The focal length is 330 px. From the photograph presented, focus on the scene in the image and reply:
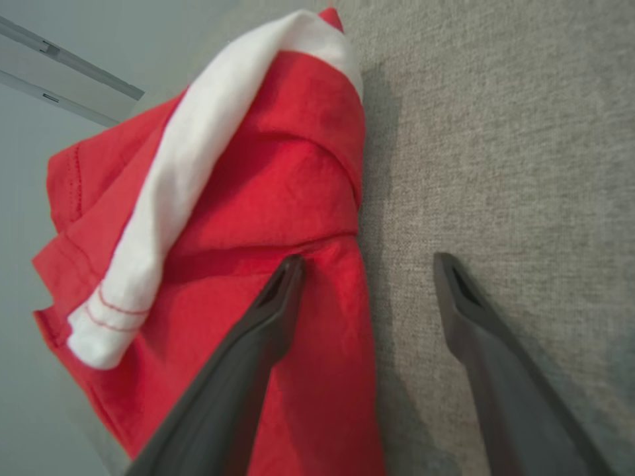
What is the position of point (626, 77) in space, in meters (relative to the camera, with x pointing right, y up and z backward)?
(0.078, 0.041, -0.072)

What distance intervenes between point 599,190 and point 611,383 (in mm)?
46

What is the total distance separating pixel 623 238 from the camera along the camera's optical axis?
67 mm

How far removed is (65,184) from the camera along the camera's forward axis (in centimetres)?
15.5

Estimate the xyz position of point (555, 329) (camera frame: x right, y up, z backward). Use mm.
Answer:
(59, -23, -75)

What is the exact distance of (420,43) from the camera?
12.4 cm

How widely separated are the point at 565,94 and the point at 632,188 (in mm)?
32

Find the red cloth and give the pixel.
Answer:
(251, 198)

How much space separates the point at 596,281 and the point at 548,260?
0.01 metres

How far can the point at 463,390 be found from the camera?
0.09 metres

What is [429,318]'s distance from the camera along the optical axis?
101 mm

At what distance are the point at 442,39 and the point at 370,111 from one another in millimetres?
38

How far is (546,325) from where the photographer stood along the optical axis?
0.251ft

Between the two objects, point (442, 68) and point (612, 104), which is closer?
point (612, 104)

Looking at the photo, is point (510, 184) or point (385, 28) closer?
point (510, 184)

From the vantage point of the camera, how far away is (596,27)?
0.08 metres

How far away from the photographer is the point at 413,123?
120 millimetres

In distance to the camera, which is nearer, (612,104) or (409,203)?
(612,104)
